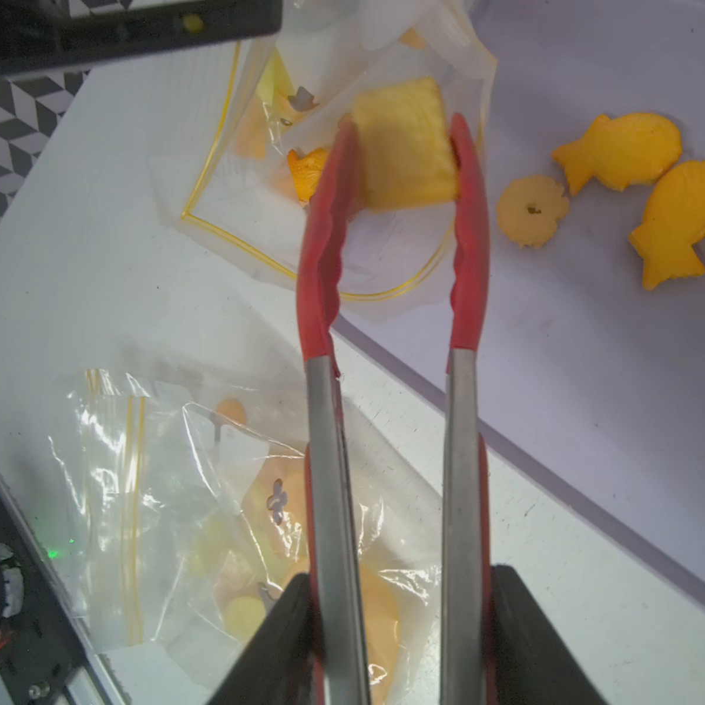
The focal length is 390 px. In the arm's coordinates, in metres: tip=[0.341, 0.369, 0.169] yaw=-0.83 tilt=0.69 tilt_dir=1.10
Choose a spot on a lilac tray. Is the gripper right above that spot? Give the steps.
Lilac tray: pixel (704, 407)
Spot straight below the gripper: (388, 592)
Gap right in the picture ≈ 0.132 m
Gap up in the picture ≈ 0.050 m
Picture right, in the arm's axes = (cos(yaw), sin(yaw)) = (cos(-0.83), sin(-0.83)) = (0.675, -0.738)
Picture up, in the arm's axes = (-sin(yaw), cos(yaw)) = (0.738, 0.675)
Move = gap right · picture right + gap up · picture up = 0.132 · (0.675, -0.738) + 0.050 · (0.738, 0.675) = (0.126, -0.064) m
Target = tip + move = (0.341, 0.369) + (0.126, -0.064) = (0.467, 0.305) m
Distance to move = √(0.126² + (-0.064)²) = 0.141 m
Lined up (within 0.02 m)? 0.141 ≥ 0.02, so no
